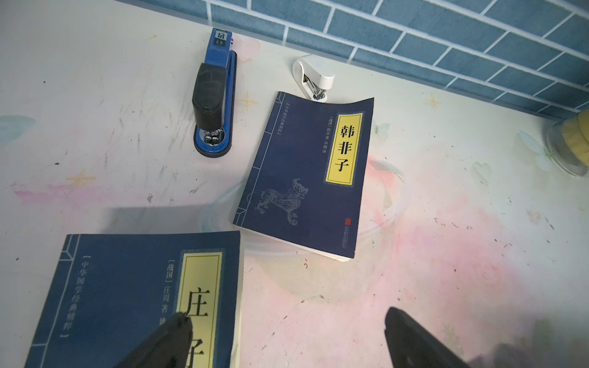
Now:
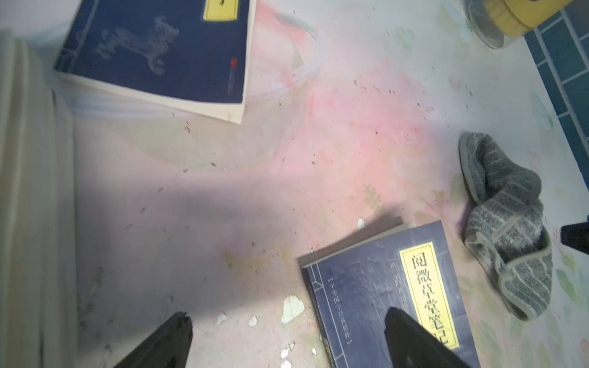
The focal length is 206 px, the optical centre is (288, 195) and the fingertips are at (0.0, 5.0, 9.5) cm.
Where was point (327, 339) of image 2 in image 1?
out of view
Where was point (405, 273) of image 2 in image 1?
out of view
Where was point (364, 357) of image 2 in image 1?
out of view
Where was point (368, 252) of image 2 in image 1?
out of view
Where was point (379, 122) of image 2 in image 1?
[457, 259]
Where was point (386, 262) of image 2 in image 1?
out of view
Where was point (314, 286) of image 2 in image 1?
out of view
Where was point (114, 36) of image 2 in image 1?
[268, 195]
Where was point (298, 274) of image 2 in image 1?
out of view
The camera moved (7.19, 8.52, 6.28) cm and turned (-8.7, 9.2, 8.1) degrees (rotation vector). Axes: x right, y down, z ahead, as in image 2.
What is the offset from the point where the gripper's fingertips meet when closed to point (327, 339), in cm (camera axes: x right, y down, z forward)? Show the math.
Same point in image 1: out of view, so can't triangulate
Depth ~ 16.0 cm
Right of the camera ~ 3.1 cm
Down from the camera ~ 10.4 cm
From the fingertips = (right, down, depth) - fingertips = (3.1, 10.4, 16.0) - (0.0, 5.0, 9.5) = (3.1, 5.4, 6.5) cm
Between the fingers? no
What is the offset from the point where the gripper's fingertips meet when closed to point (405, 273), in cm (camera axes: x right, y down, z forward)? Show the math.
Same point in image 1: out of view, so can't triangulate
Depth ~ 17.7 cm
Right of the camera ~ 10.1 cm
Down from the camera ~ 6.2 cm
From the fingertips = (right, down, depth) - fingertips = (10.1, 6.2, 17.7) - (0.0, 5.0, 9.5) = (10.1, 1.2, 8.2) cm
Between the fingers? no
